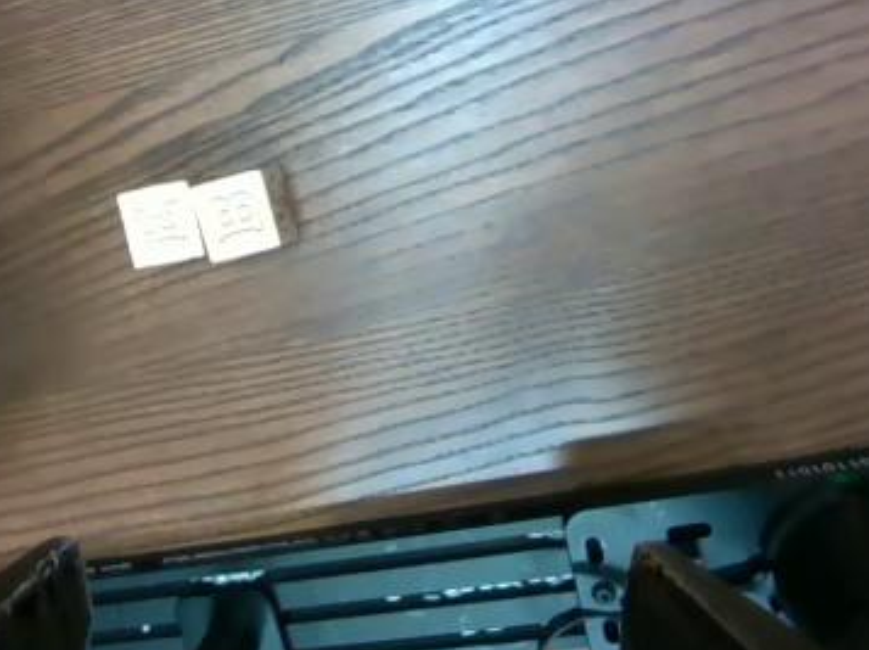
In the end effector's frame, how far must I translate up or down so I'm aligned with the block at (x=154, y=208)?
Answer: 2.6 centimetres down
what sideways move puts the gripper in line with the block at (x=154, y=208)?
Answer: 7.8 centimetres to the left
